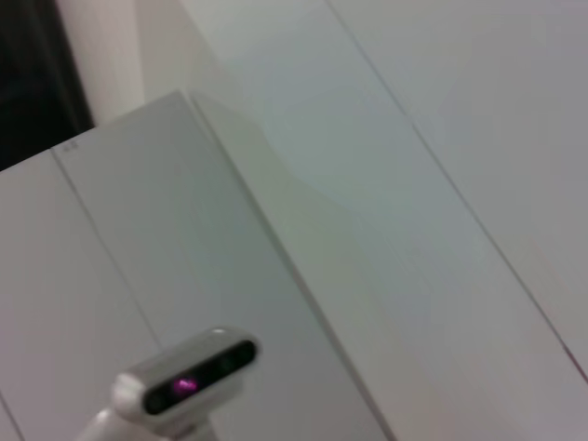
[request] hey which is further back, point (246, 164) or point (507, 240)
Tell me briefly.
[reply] In this photo, of point (246, 164) and point (507, 240), the more distant one is point (246, 164).
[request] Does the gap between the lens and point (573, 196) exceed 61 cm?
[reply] no
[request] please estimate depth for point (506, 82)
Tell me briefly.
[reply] Along the camera's viewing axis, point (506, 82) is 44.1 cm out.
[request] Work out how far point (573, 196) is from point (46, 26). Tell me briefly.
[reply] The estimated distance from point (46, 26) to point (573, 196) is 254.8 cm.
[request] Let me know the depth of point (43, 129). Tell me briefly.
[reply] The z-distance from the camera to point (43, 129) is 350.4 cm.
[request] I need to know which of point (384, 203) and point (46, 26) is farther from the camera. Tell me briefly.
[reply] As for point (384, 203) and point (46, 26), the farther away is point (46, 26).
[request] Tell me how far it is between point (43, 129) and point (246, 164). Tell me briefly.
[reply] In the real scene, point (43, 129) and point (246, 164) are separated by 287.8 cm, point to point.
